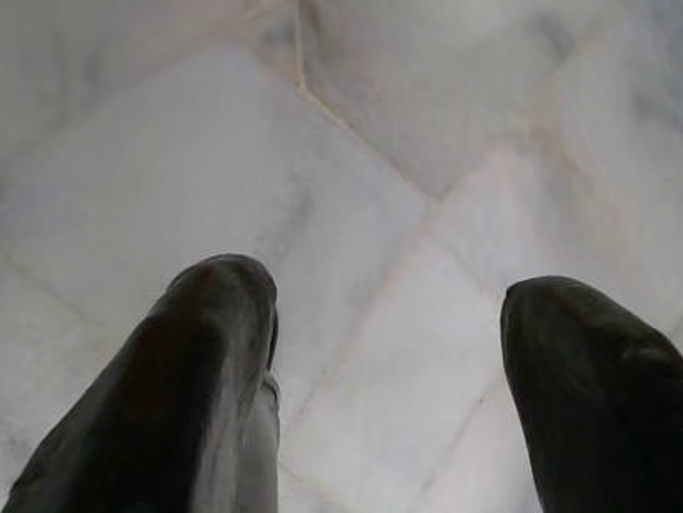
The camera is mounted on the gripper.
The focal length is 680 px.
**Is it point (628, 254) or point (535, 460) that's farther from the camera?**
It's point (628, 254).

**camera to point (532, 388) distance pls**
I'd estimate 8.7 centimetres.

**At what distance from the camera does point (470, 282) appear?**
Close to 66.8 centimetres.

**Let me know the depth of point (355, 219).**
Maybe 65.1 centimetres.

**Depth of point (44, 114) from the viewer?**
The depth is 61.3 centimetres.

**Check whether the distance from the camera to point (633, 290) is below 100 centimetres.**
Yes

**Point (355, 219) is how far from point (44, 114)?**
Roughly 30.2 centimetres in a straight line.

**Kindly provide the distance between point (535, 460) and point (633, 290).**
I'd say 66.6 centimetres.

